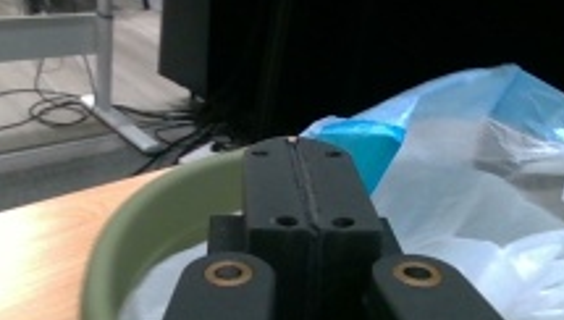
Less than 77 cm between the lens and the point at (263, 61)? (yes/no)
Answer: no
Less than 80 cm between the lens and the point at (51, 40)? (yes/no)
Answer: no
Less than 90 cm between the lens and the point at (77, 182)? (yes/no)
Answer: no
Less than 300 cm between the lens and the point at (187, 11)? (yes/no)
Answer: yes
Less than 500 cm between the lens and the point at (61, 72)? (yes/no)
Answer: yes
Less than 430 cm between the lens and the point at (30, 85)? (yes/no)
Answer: yes
